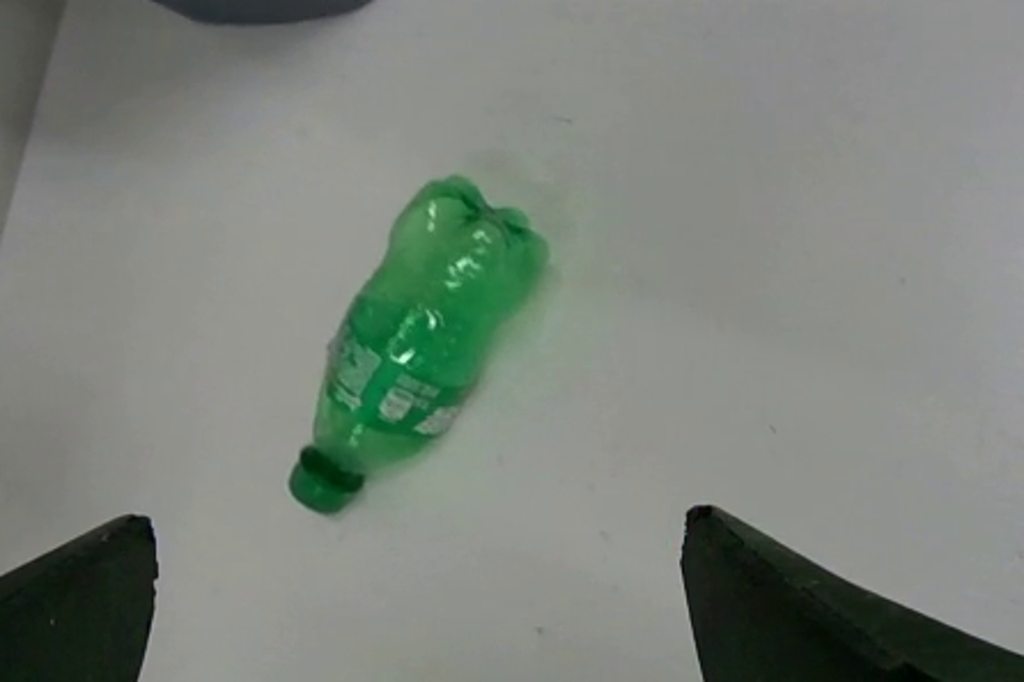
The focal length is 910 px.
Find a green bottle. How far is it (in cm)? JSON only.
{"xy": [462, 262], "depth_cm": 35.1}
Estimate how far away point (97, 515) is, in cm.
52.7
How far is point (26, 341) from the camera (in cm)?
58.2
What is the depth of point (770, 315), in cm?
33.2
